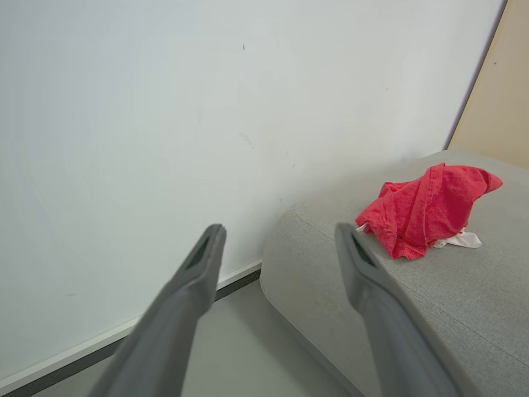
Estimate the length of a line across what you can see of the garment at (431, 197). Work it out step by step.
Real span ≈ 17.5 cm
Opposite edges: (384, 247), (462, 166)
Apparent span = sqrt((462 - 384)^2 + (247 - 166)^2) = 112 px
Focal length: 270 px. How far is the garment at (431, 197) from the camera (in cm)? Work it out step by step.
Depth = focal length * real span / apparent span = 270 * 17.5 / 112 = 42.2 cm
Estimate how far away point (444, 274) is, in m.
0.403
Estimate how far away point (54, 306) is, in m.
0.447
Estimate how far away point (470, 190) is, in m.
0.395
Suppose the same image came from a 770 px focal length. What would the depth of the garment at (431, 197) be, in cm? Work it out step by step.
Depth = focal length * real span / apparent span = 770 * 17.5 / 112 = 120.3 cm
